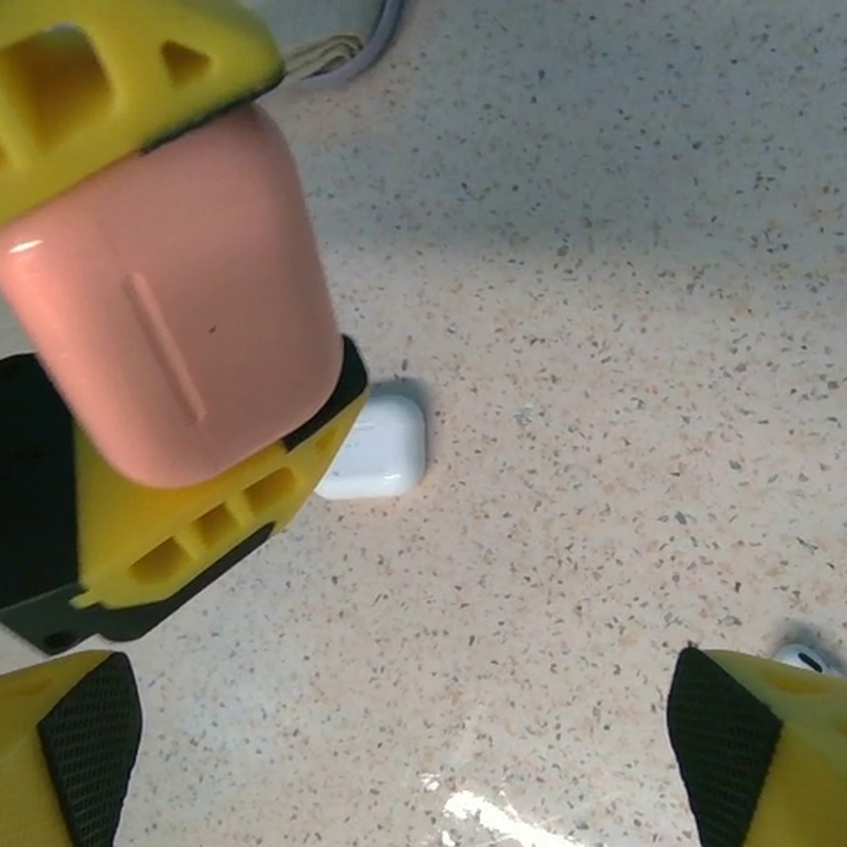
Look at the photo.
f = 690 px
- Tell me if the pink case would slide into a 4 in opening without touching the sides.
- Yes.
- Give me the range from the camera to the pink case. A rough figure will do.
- 4 in.
